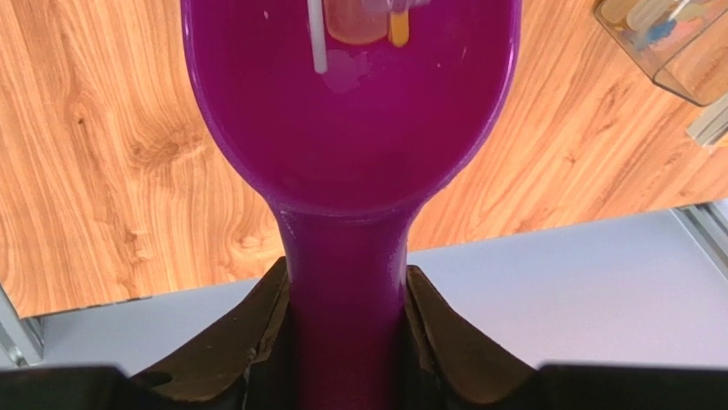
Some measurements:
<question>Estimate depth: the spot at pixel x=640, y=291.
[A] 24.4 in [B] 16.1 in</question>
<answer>A</answer>
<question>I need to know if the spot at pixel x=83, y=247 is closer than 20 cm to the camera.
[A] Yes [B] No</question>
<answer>B</answer>
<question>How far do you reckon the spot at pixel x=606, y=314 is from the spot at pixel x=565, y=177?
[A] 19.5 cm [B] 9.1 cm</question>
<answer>A</answer>
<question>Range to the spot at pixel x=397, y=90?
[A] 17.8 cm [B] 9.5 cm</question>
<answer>B</answer>
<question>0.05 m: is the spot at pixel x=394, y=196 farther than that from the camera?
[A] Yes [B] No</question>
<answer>A</answer>
